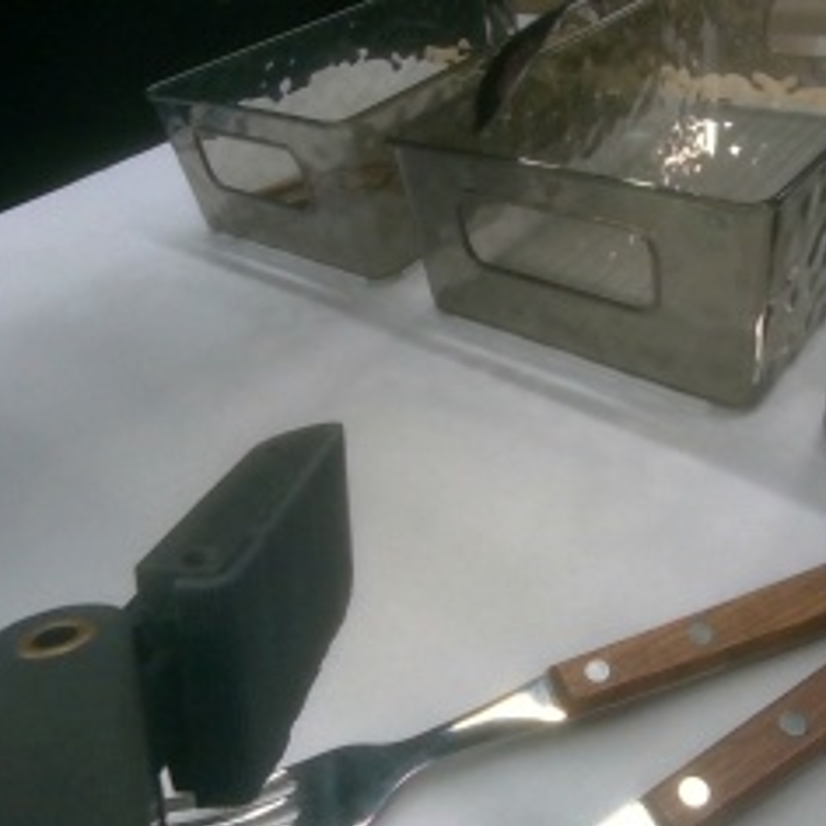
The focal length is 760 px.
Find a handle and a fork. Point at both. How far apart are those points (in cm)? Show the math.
Handle: at (764, 621), depth ≈ 18.6 cm
Fork: at (320, 799), depth ≈ 17.4 cm
Difference across the image ≈ 11.2 cm
Depth difference = 18.6 − 17.4 = 1.2 cm
Distance = √(difference across the image² + depth difference²) = √(11.2² + 1.2²) = 11.3 cm
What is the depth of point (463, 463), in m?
0.258
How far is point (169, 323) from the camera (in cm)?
35.5
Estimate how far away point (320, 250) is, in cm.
36.9
